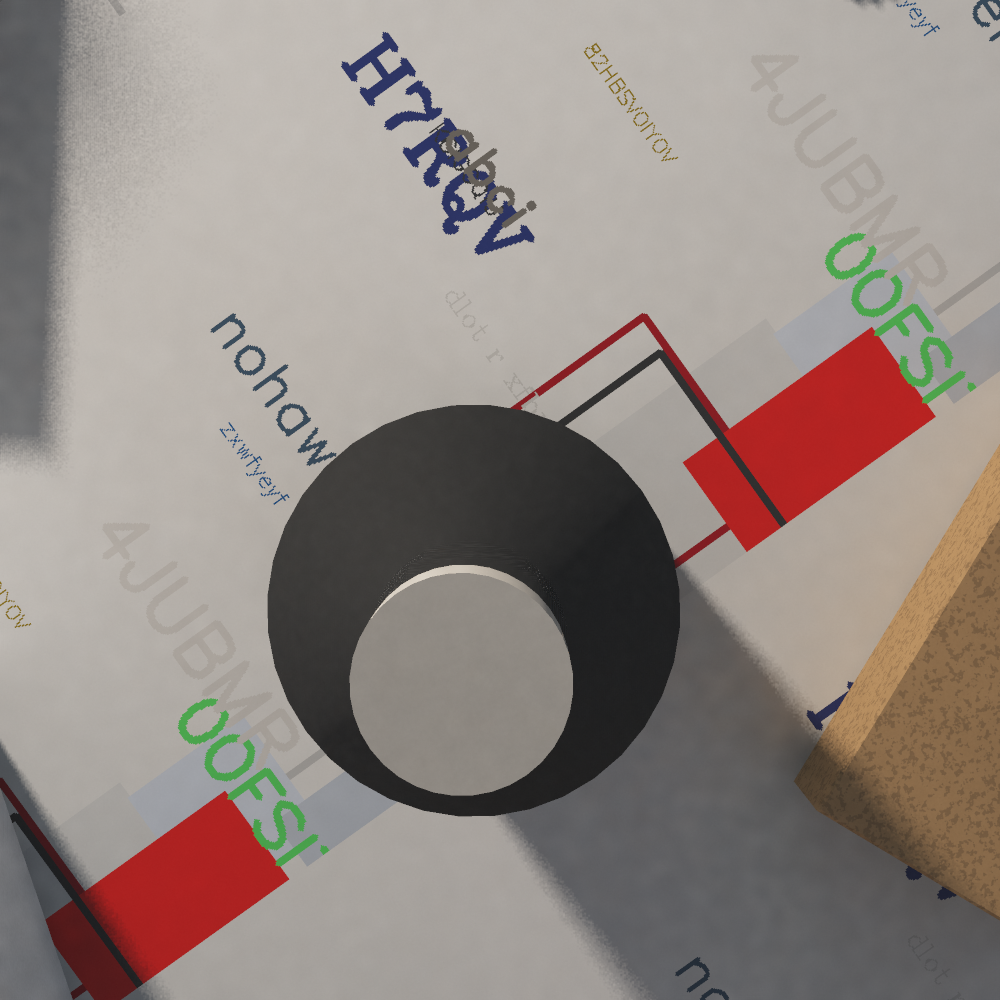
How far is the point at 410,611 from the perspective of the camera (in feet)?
1.013

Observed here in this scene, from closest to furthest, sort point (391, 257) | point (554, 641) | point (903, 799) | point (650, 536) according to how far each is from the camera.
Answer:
point (554, 641) → point (650, 536) → point (903, 799) → point (391, 257)

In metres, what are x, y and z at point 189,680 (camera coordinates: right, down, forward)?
(-0.082, 0.048, 0.611)

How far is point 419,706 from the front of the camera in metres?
0.309

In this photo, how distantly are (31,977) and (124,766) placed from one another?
0.200 feet

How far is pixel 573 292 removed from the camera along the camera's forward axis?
0.607m

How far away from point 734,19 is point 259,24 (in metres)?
0.124

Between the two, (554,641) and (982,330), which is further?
(982,330)

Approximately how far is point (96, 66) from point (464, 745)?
1.134 ft

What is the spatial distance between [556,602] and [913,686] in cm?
22.6

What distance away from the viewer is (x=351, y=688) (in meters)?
0.309

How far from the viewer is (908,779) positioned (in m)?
0.565

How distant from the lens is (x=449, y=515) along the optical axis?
1.251 ft

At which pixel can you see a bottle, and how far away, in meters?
[472, 620], 0.309 meters

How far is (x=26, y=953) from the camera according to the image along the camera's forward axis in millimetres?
585

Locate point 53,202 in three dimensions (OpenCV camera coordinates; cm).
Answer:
(-11.7, -7.8, 60.7)

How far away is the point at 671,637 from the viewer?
1.380 ft

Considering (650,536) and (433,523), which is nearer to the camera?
(433,523)
